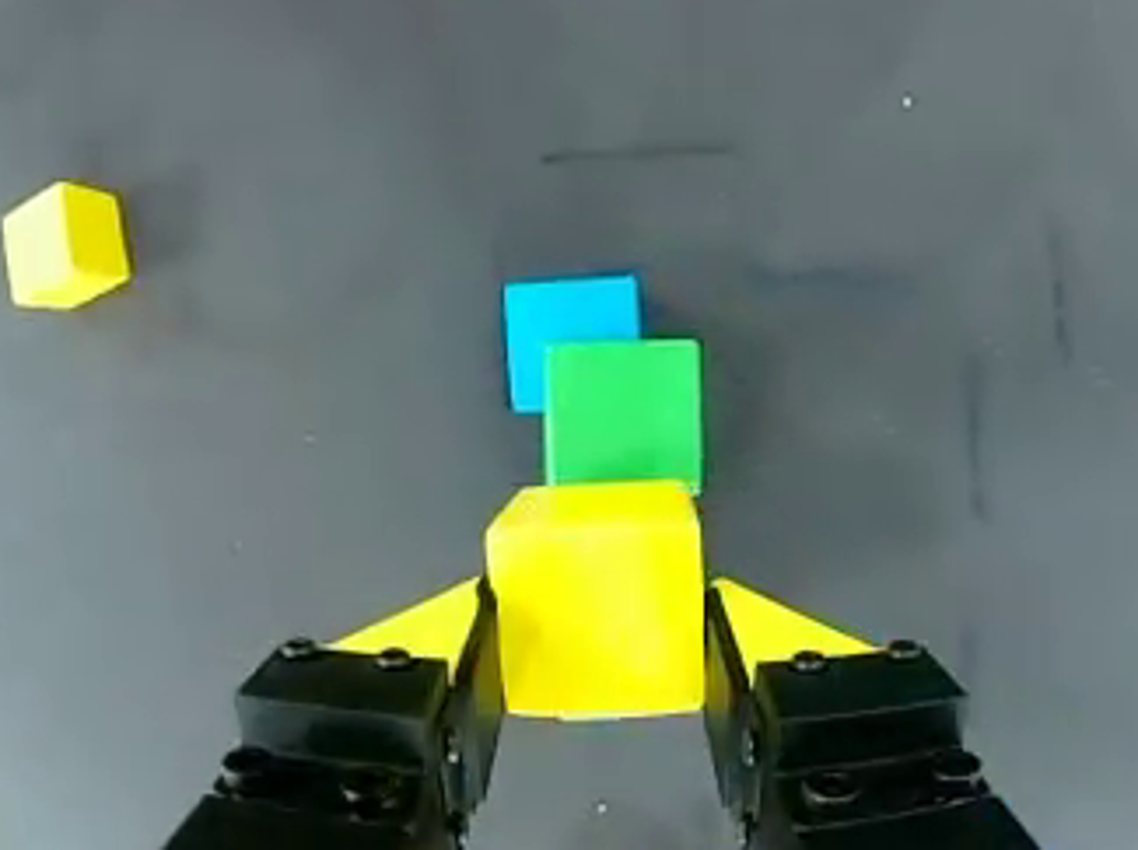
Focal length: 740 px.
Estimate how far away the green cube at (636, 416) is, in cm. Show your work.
Physical size ≈ 2.9 cm
Endpoints: (547, 416), (702, 416)
Size in pixels = 702 - 547 = 155 px
Distance from the camera = focal length · physical size / size in pixels = 740 · 2.9 / 155 = 13.8 cm
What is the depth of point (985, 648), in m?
0.192
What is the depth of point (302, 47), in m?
0.202
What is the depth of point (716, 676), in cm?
9.2
